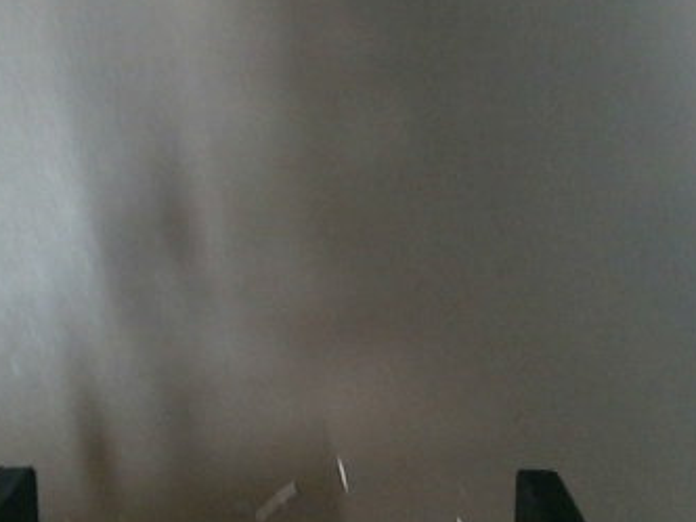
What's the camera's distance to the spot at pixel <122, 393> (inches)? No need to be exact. 10 in
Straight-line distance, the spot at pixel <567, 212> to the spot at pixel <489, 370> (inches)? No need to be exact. 2 in
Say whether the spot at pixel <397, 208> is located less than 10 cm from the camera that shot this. nope
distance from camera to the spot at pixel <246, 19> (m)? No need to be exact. 0.24 m
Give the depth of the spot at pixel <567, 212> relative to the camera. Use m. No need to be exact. 0.27 m
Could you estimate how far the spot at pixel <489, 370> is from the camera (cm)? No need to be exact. 28 cm
